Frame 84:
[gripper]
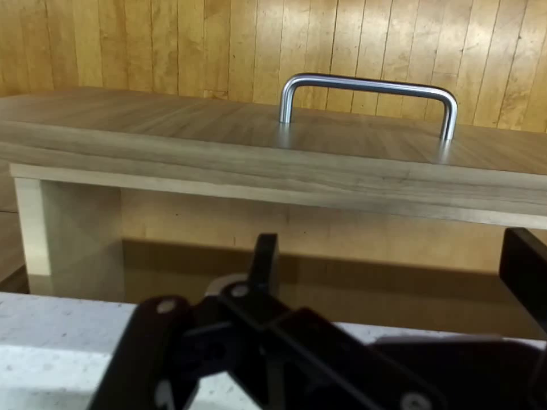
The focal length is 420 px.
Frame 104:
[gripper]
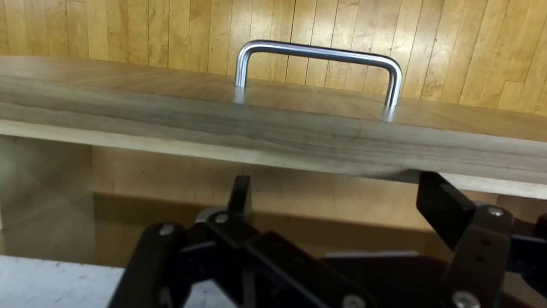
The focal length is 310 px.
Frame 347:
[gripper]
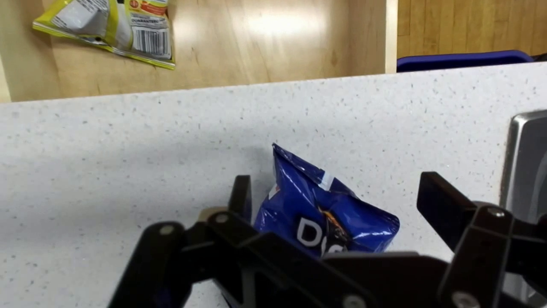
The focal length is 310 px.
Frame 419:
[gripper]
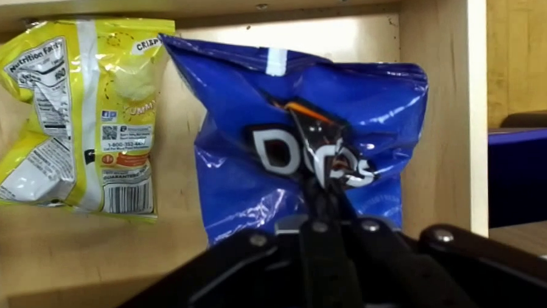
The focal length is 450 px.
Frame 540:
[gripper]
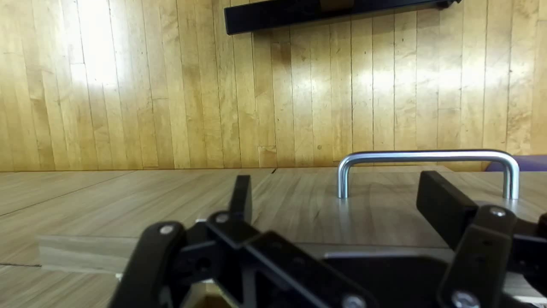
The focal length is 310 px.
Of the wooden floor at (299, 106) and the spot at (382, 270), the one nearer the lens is the spot at (382, 270).
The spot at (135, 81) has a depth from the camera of 103 cm.
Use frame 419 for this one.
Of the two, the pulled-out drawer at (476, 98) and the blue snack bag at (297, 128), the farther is the pulled-out drawer.
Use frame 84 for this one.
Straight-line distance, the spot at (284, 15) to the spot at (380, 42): 22 cm.
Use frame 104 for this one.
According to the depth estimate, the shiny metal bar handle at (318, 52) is 22 cm from the camera.
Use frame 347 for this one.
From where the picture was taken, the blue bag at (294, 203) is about 21 cm away.
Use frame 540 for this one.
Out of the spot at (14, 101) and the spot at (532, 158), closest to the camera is the spot at (532, 158).
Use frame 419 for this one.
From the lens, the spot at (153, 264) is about 36 cm away.
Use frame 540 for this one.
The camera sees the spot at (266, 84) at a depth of 95 cm.
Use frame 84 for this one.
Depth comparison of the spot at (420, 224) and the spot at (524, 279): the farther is the spot at (420, 224).
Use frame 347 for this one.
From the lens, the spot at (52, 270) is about 25 cm away.
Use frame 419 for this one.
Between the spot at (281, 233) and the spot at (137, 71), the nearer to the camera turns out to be the spot at (281, 233).
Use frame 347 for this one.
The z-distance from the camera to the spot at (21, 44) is 28 cm.
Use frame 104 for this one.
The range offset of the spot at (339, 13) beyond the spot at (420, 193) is 72 cm.
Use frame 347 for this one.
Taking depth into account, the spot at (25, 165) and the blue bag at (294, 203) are 19 cm apart.
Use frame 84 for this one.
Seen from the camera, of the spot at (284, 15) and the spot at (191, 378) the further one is the spot at (284, 15).
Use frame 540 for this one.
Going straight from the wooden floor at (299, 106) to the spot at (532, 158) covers 62 cm.
